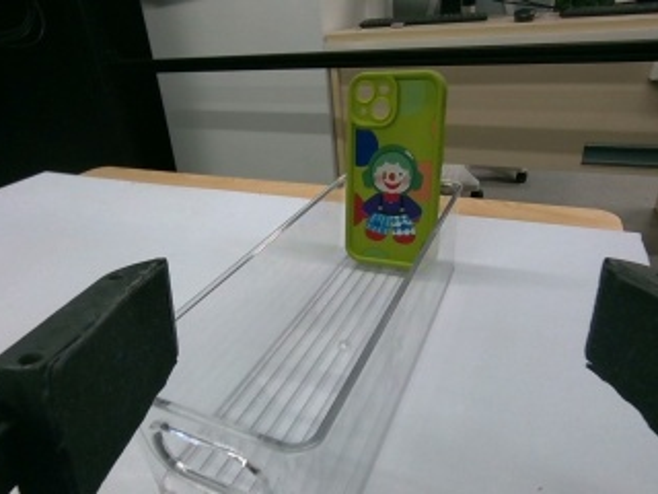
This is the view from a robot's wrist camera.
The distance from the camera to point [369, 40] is 4.6ft.
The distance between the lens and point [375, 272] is 1.2ft.
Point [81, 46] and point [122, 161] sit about 1.3ft from each other.
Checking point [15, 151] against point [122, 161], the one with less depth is point [15, 151].
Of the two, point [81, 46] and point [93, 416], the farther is point [81, 46].
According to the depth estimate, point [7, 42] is 4.4ft from the camera.
